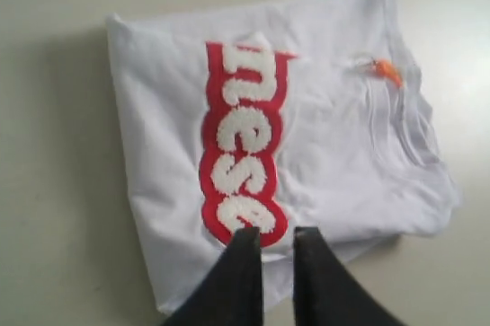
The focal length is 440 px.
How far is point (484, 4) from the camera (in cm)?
57.3
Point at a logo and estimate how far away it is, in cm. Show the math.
Position in the image: (243, 154)
Endpoints: (202, 143), (279, 145)
Span in pixels = sqrt((279 - 202)^2 + (145 - 143)^2) = 77 px
Real span ≈ 6.5 cm
Depth = focal length * real span / span in pixels = 440 * 6.5 / 77 = 37.1 cm
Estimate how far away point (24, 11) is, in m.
0.318
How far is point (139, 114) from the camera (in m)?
0.315
